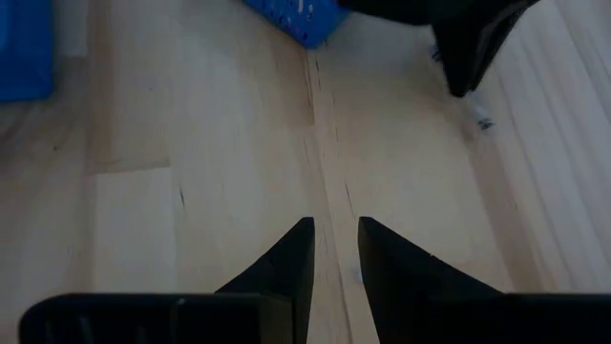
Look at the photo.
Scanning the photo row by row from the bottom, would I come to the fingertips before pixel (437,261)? no
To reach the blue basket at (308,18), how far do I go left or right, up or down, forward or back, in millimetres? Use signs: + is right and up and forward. (-11, 79, 130)
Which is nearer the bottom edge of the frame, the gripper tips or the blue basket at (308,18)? the gripper tips
